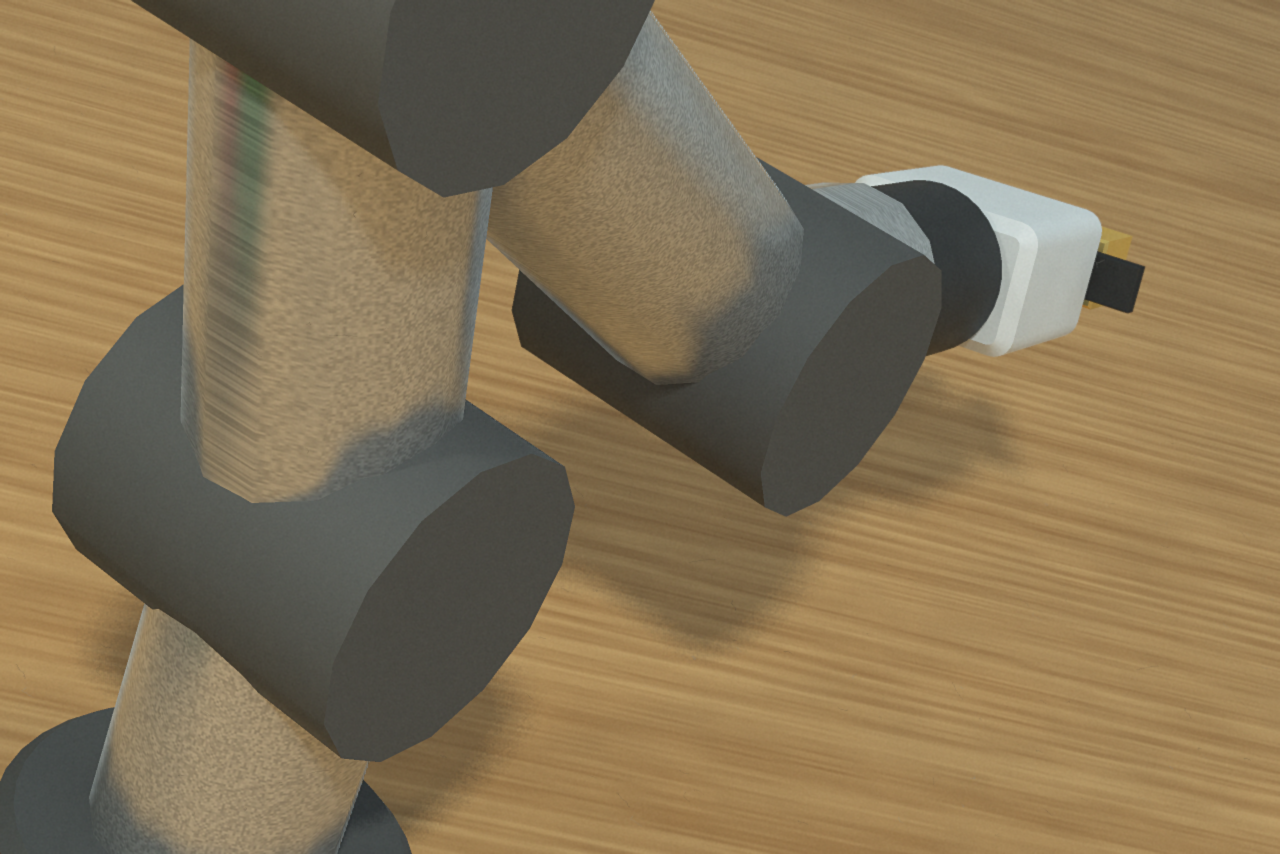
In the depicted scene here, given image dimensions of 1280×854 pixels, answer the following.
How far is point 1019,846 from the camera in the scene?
2.437 feet

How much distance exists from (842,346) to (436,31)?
0.226m

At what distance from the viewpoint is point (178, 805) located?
20.91 inches

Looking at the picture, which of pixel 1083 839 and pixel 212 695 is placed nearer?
pixel 212 695

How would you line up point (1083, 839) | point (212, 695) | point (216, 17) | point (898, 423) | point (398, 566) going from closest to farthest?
point (216, 17), point (398, 566), point (212, 695), point (1083, 839), point (898, 423)

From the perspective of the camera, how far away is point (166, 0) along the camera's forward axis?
0.420 m

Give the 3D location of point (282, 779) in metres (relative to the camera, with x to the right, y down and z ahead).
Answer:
(-0.080, 0.078, 0.528)

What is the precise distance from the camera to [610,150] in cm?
48.4

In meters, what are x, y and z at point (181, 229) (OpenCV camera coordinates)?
(-0.179, -0.077, 0.924)

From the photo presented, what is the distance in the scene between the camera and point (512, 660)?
29.07 inches

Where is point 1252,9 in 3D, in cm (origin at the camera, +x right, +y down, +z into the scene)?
(49.9, -34.0, 193.3)

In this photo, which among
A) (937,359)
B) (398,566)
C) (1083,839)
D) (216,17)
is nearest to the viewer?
(216,17)

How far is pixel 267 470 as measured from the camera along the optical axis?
48.2cm

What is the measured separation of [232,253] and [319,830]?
0.157m

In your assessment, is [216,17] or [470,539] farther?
[470,539]

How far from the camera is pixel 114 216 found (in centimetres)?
91.4

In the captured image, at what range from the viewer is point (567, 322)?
62.0 cm

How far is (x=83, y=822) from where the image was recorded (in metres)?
0.554

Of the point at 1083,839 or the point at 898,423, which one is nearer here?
the point at 1083,839

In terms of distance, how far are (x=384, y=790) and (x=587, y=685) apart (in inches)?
3.90

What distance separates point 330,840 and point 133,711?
5.6 cm

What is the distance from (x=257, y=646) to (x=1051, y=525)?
20.53 inches

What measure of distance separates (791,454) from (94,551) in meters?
0.181
